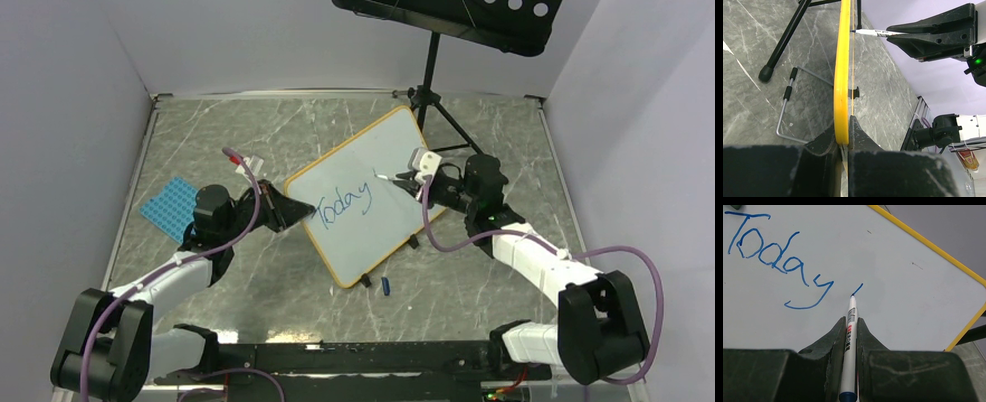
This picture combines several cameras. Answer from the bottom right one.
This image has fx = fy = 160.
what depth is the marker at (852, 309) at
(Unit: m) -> Estimated at 0.166 m.
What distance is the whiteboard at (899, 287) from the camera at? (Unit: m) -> Roughly 0.205 m from the viewpoint.
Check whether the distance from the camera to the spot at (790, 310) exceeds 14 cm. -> yes
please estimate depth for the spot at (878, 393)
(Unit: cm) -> 2.9 cm.
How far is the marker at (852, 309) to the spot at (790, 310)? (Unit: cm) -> I'd say 9.7 cm.
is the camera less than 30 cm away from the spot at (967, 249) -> no
